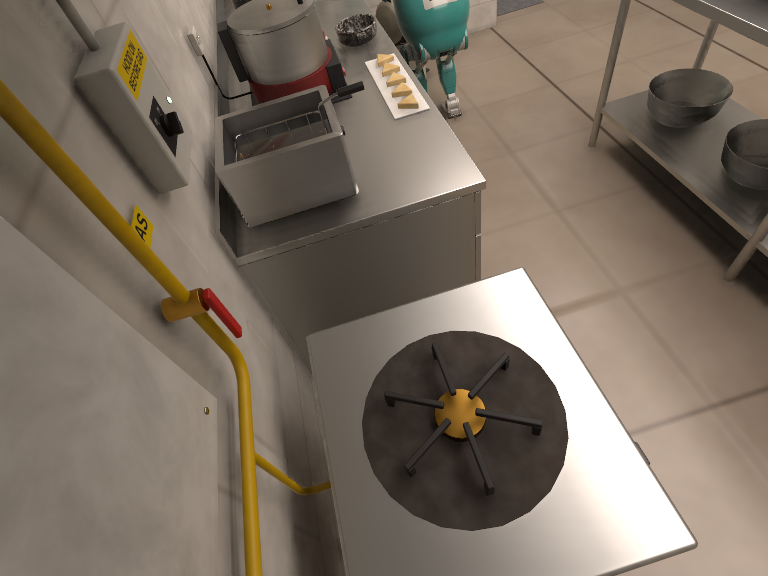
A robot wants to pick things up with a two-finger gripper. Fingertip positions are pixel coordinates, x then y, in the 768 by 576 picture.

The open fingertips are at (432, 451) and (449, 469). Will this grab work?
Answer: No

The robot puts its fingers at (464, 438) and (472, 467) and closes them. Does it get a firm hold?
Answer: No

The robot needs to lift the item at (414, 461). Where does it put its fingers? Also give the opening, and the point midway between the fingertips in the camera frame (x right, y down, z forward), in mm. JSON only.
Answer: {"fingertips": [[405, 451], [445, 451]], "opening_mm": 75, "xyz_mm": [78, 307, 810]}

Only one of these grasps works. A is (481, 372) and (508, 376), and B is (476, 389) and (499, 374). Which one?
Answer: A

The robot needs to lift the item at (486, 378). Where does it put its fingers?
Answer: [[477, 372], [498, 392]]

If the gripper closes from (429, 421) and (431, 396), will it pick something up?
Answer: Yes

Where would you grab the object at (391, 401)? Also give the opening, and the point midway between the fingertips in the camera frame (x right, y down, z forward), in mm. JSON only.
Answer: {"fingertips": [[415, 418], [418, 392]], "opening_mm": 55, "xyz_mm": [66, 236, 868]}

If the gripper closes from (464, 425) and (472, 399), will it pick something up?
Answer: No

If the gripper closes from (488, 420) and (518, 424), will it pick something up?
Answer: No

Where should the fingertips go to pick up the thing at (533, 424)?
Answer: [[495, 436], [517, 410]]

